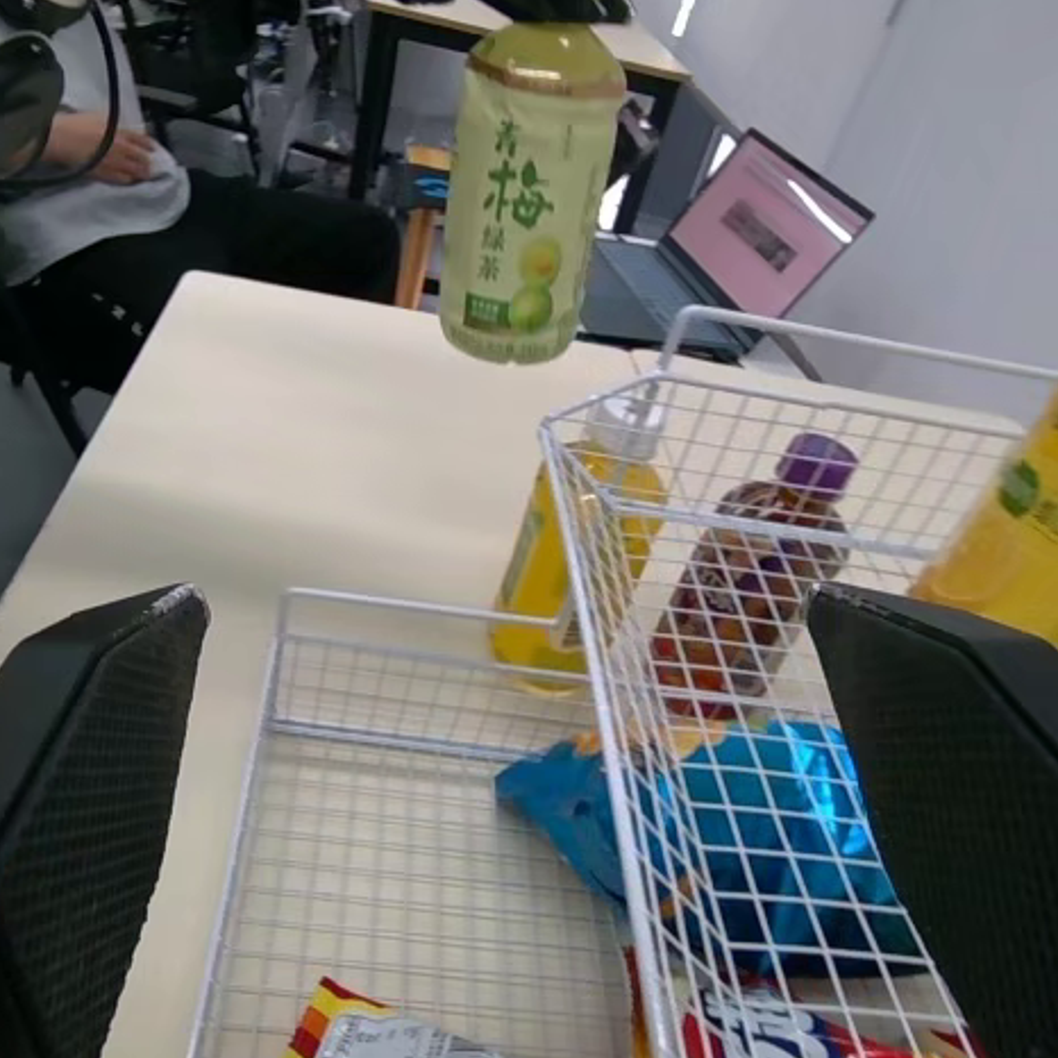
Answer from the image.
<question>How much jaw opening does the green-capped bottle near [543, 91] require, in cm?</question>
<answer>Around 5.9 cm across.</answer>
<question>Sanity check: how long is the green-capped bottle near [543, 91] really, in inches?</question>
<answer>About 5.1 in.</answer>
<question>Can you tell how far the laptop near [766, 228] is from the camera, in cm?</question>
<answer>Estimated at 116.8 cm.</answer>
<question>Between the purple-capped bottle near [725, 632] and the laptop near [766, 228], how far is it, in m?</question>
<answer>Around 0.936 m.</answer>
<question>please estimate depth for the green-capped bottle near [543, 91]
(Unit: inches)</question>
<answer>I'd estimate 12.6 in.</answer>
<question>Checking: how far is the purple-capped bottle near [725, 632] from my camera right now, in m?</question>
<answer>Roughly 0.399 m.</answer>
